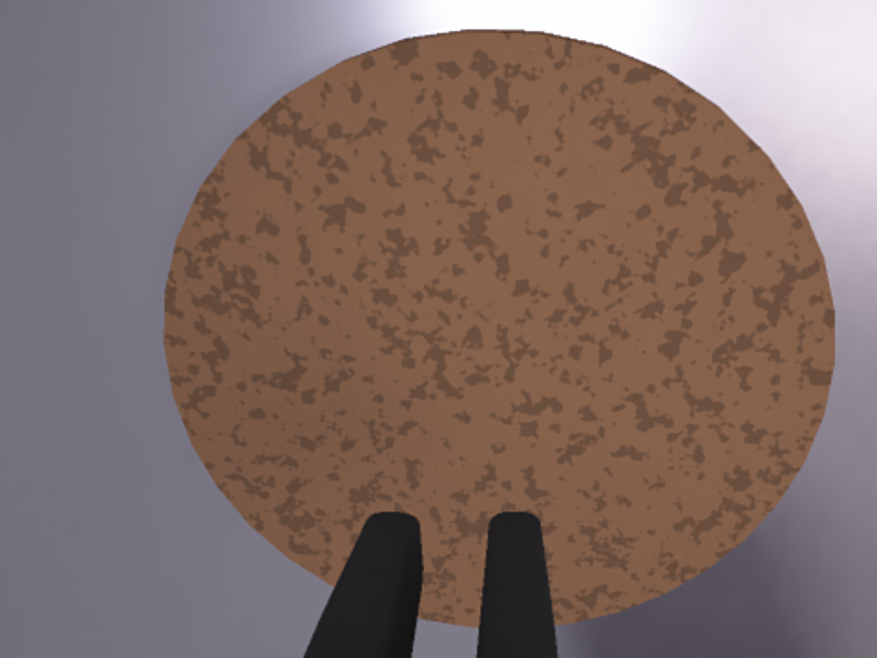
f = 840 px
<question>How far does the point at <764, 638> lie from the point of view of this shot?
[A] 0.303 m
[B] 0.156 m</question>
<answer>[B] 0.156 m</answer>
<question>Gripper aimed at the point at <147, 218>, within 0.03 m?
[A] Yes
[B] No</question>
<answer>[B] No</answer>
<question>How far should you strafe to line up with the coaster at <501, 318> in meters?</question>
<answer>Right 0.004 m</answer>
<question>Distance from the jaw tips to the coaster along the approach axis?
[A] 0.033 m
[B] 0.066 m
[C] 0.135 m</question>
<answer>[A] 0.033 m</answer>
